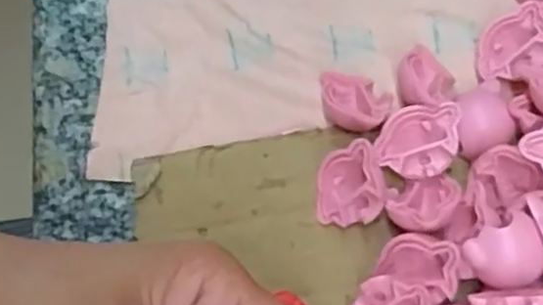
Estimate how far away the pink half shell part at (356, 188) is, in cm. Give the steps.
Opposite edges: (354, 140), (354, 225)
Actual size ≈ 3.3 cm
Size in the image = 225 - 140 = 85 px
Focal length ≈ 750 px
Depth = focal length × actual size / size in the image = 750 × 3.3 / 85 = 29.1 cm
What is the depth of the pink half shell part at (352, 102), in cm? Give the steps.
Opposite edges: (321, 102), (393, 102)
Actual size ≈ 2.9 cm
Size in the image = 393 - 321 = 72 px
Depth = focal length × actual size / size in the image = 750 × 2.9 / 72 = 30.2 cm
